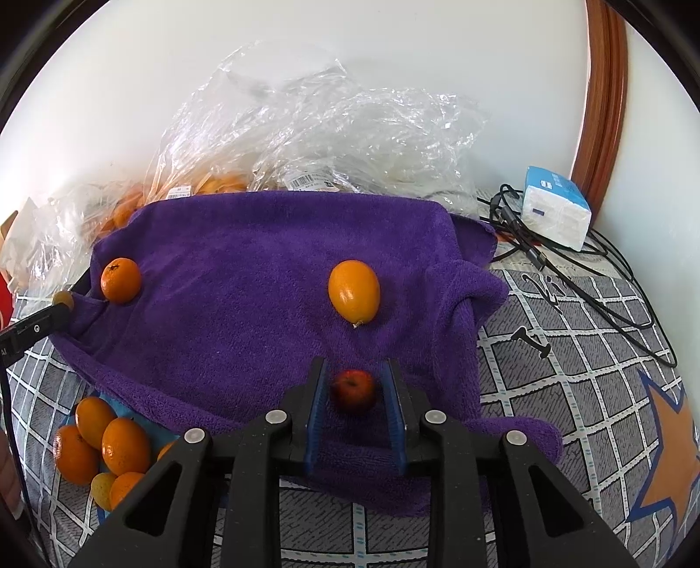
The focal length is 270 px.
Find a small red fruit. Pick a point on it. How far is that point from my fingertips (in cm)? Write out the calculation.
Where the fingertips would meet: at (358, 371), depth ≈ 12.9 cm
Small red fruit: at (353, 389), depth ≈ 11.7 cm
Ahead = object depth - fingertip depth = 11.7 - 12.9 = -1.2 cm
Right of the fingertips ≈ -0.2 cm
Down from the fingertips ≈ 0.6 cm
Total distance = sqrt(ahead^2 + right^2 + down^2) = sqrt((-1.2)^2 + (-0.2)^2 + 0.6^2) = 1.4 cm
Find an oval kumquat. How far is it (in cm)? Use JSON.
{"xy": [353, 290], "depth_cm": 15.3}
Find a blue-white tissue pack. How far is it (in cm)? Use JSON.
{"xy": [556, 207], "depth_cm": 23.0}
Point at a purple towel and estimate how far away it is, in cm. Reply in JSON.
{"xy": [262, 271], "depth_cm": 20.0}
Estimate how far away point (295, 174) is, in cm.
25.4
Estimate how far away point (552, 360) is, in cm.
13.5
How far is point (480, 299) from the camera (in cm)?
13.4
